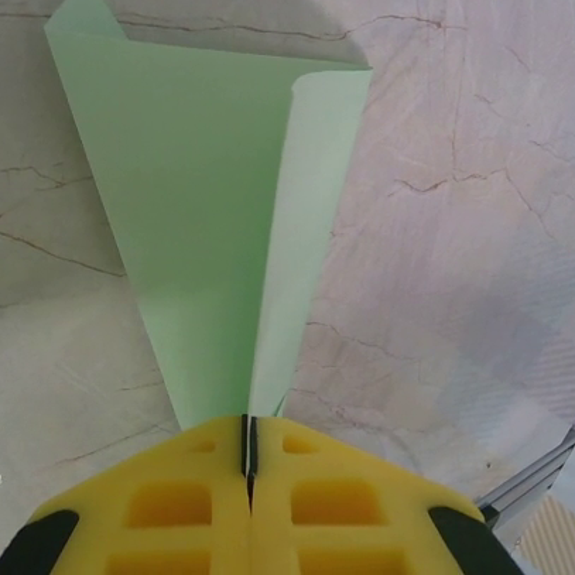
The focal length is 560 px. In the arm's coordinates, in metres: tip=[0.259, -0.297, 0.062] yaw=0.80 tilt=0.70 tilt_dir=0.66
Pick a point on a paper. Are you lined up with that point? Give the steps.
Paper: at (218, 151)
Where the gripper would land if it went straight down: (119, 319)
Error right in the picture ≈ 0.022 m
Error up in the picture ≈ 0.036 m
Picture right, in the arm's axes = (cos(yaw), sin(yaw)) = (cos(0.80), sin(0.80)) = (0.697, 0.717)
Picture up, in the arm's axes = (-sin(yaw), cos(yaw)) = (-0.717, 0.697)
Move = error right × picture right + error up × picture up = 0.022 × (0.697, 0.717) + 0.036 × (-0.717, 0.697) = (-0.010, 0.041) m
Goal = tip + move = (0.259, -0.297) + (-0.010, 0.041) = (0.249, -0.256) m
Distance to move = √((-0.010)² + 0.041²) = 0.042 m
Lined up (within 0.02 m)? 0.042 ≥ 0.02, so no
